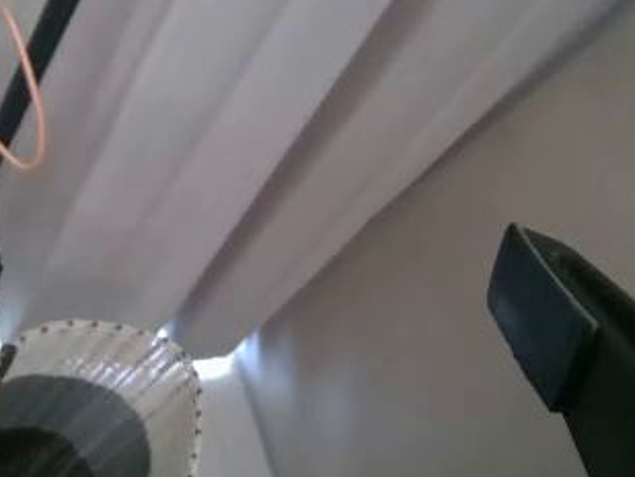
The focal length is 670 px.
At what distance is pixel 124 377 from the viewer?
0.976 metres

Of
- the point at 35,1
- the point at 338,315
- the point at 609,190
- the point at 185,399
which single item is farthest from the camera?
the point at 338,315

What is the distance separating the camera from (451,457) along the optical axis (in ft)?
4.041

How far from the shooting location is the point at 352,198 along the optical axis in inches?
49.53

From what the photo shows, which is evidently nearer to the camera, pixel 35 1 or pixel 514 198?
pixel 35 1

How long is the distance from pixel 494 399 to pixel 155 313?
2.077ft

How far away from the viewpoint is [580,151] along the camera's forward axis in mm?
1211

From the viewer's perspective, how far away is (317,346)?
1.479 m

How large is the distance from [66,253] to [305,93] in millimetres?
467

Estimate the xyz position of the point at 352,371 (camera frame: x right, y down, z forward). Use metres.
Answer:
(0.067, 0.274, 1.406)

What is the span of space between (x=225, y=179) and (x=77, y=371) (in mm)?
382

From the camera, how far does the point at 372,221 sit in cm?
144.1

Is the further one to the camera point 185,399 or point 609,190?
point 609,190

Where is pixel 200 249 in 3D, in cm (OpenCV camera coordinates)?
(-21.2, 1.9, 117.9)

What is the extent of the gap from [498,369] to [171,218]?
622 millimetres

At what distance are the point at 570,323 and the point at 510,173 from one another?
1.152 m

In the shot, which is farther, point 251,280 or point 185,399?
point 251,280

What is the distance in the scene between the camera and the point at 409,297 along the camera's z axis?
4.448ft

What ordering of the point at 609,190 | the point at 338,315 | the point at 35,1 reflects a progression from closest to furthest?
1. the point at 35,1
2. the point at 609,190
3. the point at 338,315

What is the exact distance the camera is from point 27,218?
39.83 inches

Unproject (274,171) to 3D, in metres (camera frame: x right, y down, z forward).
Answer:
(-0.078, -0.115, 1.151)

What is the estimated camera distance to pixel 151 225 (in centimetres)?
109.2

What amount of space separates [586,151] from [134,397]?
2.775 ft
